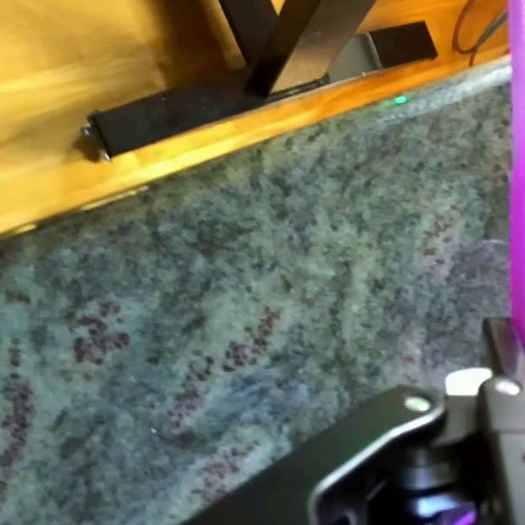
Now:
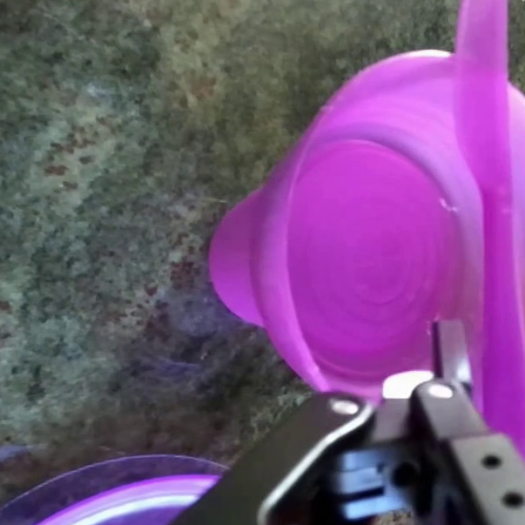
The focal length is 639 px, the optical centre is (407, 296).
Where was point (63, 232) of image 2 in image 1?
[439, 298]
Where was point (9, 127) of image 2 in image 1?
[398, 226]
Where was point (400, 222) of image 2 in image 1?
out of view
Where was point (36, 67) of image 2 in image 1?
[409, 177]
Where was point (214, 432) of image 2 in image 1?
out of view
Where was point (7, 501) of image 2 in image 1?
hidden
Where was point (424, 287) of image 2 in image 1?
out of view
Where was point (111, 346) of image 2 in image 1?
hidden
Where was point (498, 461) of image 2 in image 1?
on the gripper
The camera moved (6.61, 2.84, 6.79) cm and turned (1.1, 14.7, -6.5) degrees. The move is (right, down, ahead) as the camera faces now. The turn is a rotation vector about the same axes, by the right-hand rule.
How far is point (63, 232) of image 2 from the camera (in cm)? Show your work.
Match in image 1: (439, 298)
Lens distortion: small
Corrected for the turn = (439, 298) rotated by (-1.1, -14.7, 6.5) degrees = (272, 305)
Disparity in x = 272 − 63 = 209 px
Pixels from centre = 272 − 407 = -135 px
Depth = (focal length × move right − pixels from centre × move ahead) ÷ disparity = (639 × 6.61 − (-135) × 6.79) ÷ 209 = (4223.79 − (-916.65)) ÷ 209 = 5140.44 ÷ 209 = 24.6 cm
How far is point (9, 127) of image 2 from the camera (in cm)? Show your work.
Match in image 1: (398, 226)
Lens distortion: small
Corrected for the turn = (398, 226) rotated by (-1.1, -14.7, 6.5) degrees = (238, 226)
Disparity in x = 238 − 9 = 229 px
Pixels from centre = 238 − 407 = -169 px
Depth = (focal length × move right − pixels from centre × move ahead) ÷ disparity = (639 × 6.61 − (-169) × 6.79) ÷ 229 = (4223.79 − (-1147.51)) ÷ 229 = 5371.3 ÷ 229 = 23.5 cm
